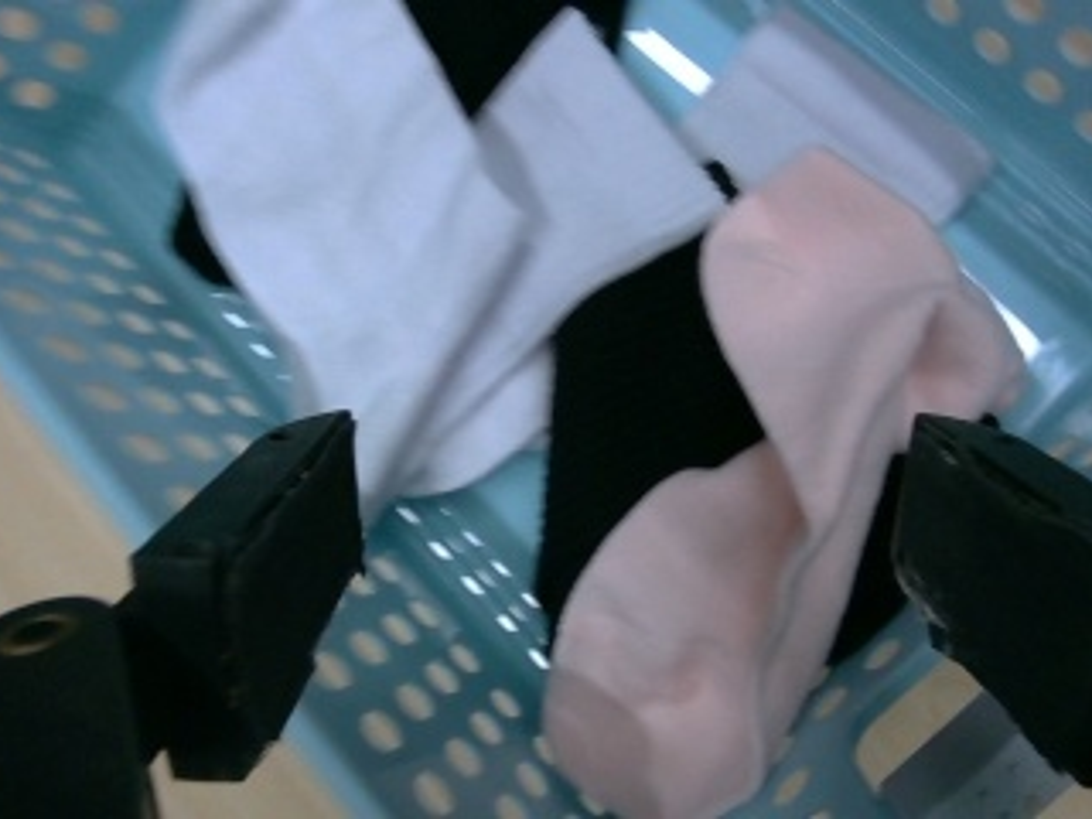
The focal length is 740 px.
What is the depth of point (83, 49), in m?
0.22
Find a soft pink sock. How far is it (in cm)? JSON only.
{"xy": [861, 336], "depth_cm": 15.2}
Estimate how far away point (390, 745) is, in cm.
13.8
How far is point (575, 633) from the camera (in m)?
0.17
